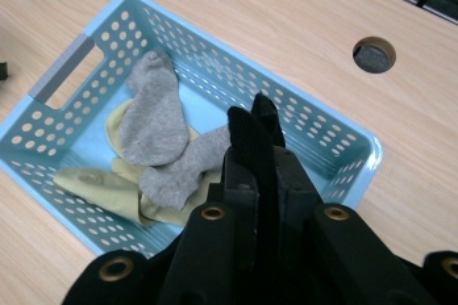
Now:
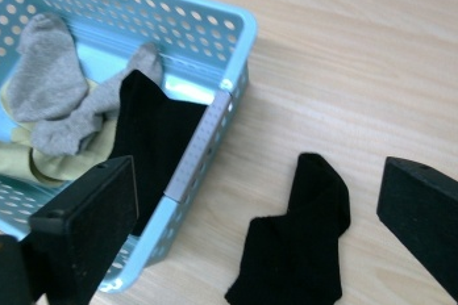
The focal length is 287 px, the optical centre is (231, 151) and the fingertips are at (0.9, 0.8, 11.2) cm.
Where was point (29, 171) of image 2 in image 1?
[137, 214]
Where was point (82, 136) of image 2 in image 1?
[189, 194]
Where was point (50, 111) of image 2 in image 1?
[158, 159]
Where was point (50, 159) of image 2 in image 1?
[153, 204]
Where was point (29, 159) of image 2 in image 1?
[138, 204]
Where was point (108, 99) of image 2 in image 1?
[212, 159]
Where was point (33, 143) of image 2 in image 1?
[143, 190]
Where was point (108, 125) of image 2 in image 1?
[205, 179]
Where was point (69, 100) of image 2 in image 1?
[172, 147]
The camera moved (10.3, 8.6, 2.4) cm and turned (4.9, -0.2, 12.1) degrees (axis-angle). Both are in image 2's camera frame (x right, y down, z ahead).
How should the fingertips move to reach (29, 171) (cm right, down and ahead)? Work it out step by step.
Match in image 1: (137, 214)
Lens distortion: small
With the camera's turn undone = (137, 214) rotated by (-4.9, 0.2, -12.1) degrees = (154, 259)
Disparity in x = 154 - 29 = 125 px
Pixels from centre = 154 - 231 = -77 px
Depth = (focal length * move right - pixels from centre * move ahead) / disparity = (287 * 10.3 - (-77) * 2.4) / 125 = (2956.1 - (-184.8)) / 125 = 3140.9 / 125 = 25.1 cm
Right of the camera ~ -17.9 cm
Down from the camera ~ 1.7 cm
Offset = (right, down, depth) - fingertips = (-17.9, 1.7, 25.1) - (0.9, 0.8, 11.2) = (-18.8, 0.9, 13.9) cm
Between the fingers? no
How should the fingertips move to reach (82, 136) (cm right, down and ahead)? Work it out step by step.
Match in image 1: (189, 194)
Lens distortion: small
With the camera's turn undone = (189, 194) rotated by (-4.9, 0.2, -12.1) degrees = (202, 227)
Disparity in x = 202 - 82 = 120 px
Pixels from centre = 202 - 231 = -29 px
Depth = (focal length * move right - pixels from centre * move ahead) / disparity = (287 * 10.3 - (-29) * 2.4) / 120 = (2956.1 - (-69.6)) / 120 = 3025.7 / 120 = 25.2 cm
Right of the camera = (x - centre x) * depth / focal length = (82 - 231) * 25.2 / 287 = -13.1 cm
Down from the camera = (y - centre y) * depth / focal length = (136 - 151) * 25.2 / 287 = -1.3 cm
Offset = (right, down, depth) - fingertips = (-13.1, -1.3, 25.2) - (0.9, 0.8, 11.2) = (-14.0, -2.1, 14.0) cm
Between the fingers? no
